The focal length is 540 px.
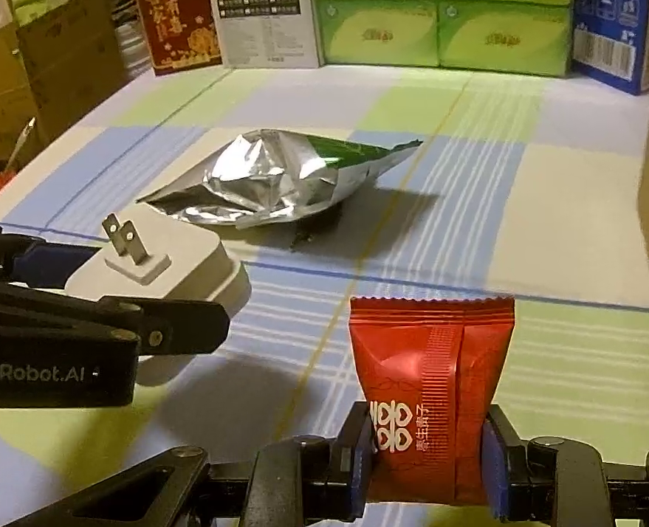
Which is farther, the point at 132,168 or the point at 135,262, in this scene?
the point at 132,168

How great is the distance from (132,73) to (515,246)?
4.712 ft

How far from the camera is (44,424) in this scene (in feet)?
0.909

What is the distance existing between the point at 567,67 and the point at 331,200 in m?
0.342

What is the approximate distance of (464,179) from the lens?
0.388m

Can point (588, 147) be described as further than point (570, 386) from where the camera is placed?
Yes

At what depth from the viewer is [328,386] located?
0.884 ft

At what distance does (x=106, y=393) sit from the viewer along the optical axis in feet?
0.430

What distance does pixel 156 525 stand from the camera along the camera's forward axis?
0.064m

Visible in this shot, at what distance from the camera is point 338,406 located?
0.848 feet

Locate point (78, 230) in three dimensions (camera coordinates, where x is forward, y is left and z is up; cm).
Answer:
(42.7, 20.5, 2.8)

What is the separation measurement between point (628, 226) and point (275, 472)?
0.316 metres

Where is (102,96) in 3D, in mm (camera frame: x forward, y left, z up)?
(1339, 601, 437)

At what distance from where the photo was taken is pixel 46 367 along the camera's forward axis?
0.386 feet

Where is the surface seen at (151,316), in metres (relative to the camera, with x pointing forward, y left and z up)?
(0.165, 0.054, -0.016)

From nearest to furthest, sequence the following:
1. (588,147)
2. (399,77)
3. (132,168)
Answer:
(588,147), (132,168), (399,77)

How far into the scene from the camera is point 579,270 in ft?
0.979

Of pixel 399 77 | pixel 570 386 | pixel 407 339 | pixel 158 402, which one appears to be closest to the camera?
pixel 407 339

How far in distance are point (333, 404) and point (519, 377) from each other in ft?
0.299

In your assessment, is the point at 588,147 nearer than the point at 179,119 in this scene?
Yes

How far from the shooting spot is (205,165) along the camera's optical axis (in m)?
0.379

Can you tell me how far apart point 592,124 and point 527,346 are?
0.262 meters

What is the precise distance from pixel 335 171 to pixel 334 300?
0.238ft
